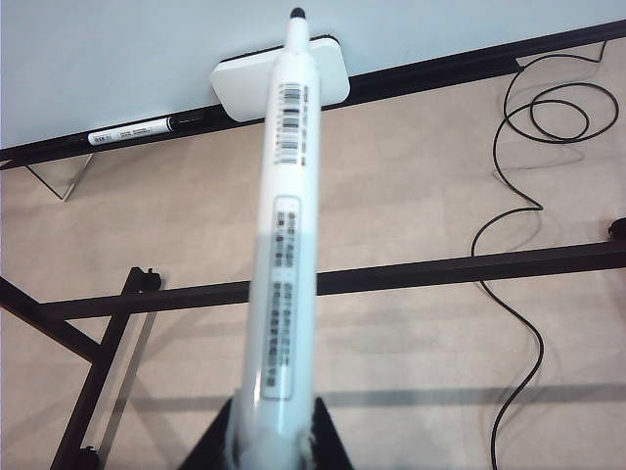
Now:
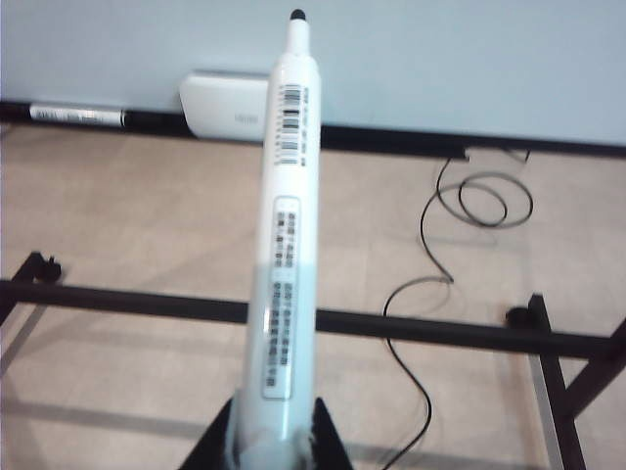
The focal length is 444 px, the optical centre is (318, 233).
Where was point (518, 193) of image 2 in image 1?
[598, 97]
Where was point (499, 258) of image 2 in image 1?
[589, 172]
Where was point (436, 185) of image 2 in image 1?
[503, 111]
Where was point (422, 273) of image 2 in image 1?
[505, 207]
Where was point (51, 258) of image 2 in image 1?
[149, 270]
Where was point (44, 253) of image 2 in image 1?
[142, 266]
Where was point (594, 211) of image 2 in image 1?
out of view
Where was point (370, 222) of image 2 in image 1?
[438, 167]
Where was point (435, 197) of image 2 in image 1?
[504, 124]
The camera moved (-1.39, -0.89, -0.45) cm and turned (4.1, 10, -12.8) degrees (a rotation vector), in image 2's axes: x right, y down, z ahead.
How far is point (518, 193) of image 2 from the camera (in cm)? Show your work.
In image 1: (598, 97)
Lens distortion: small
With the camera's turn undone = (598, 97) rotated by (-4.1, -10, 12.8) degrees = (514, 192)
Shift in x = 514 - 518 = -4 px, too small to triangulate
Depth ~ 139.8 cm
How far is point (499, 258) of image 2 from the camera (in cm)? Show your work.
In image 1: (589, 172)
Lens distortion: small
With the camera's turn undone = (589, 172) rotated by (-4.1, -10, 12.8) degrees = (495, 256)
Shift in x = 495 - 499 = -4 px, too small to triangulate
Depth ~ 121.4 cm
